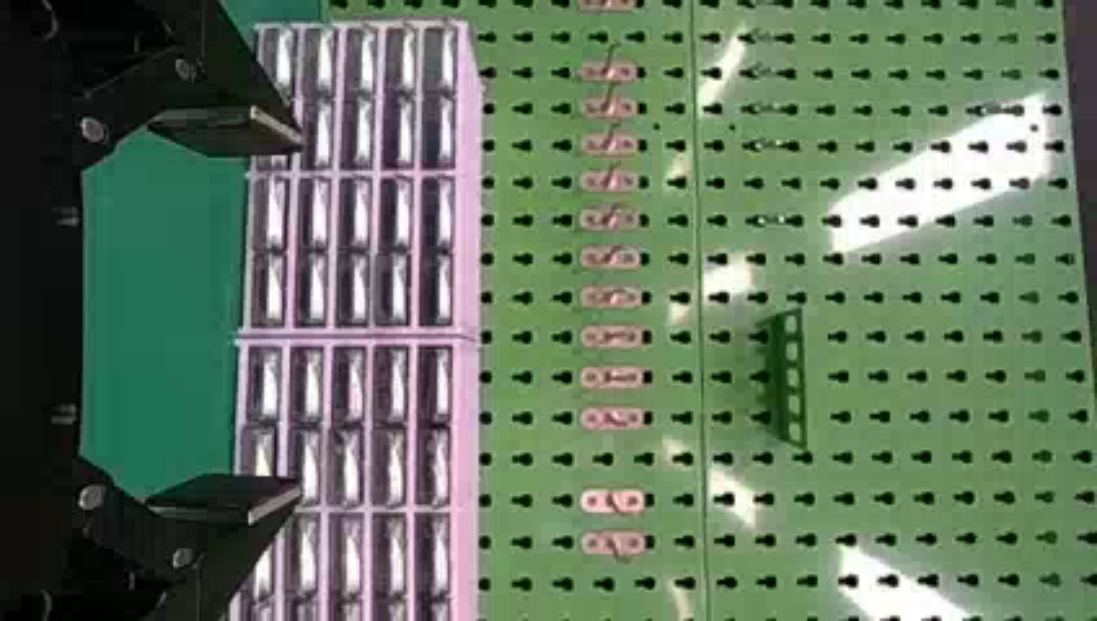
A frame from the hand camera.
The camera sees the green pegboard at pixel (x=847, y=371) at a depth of 70.0 cm.
